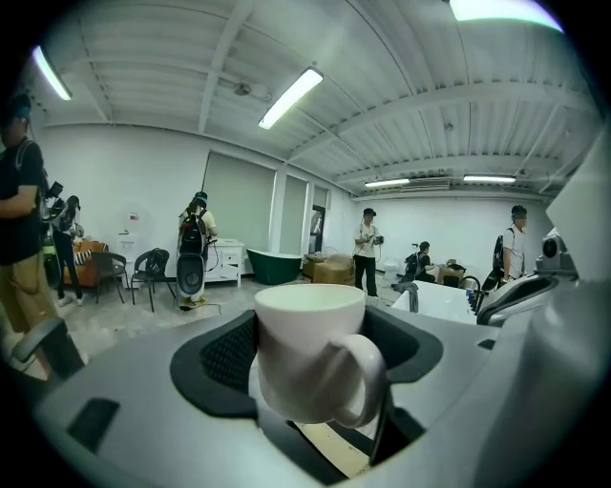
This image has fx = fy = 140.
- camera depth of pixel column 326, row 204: 459 cm.
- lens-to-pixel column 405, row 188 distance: 352 cm.
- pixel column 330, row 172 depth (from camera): 394 cm.
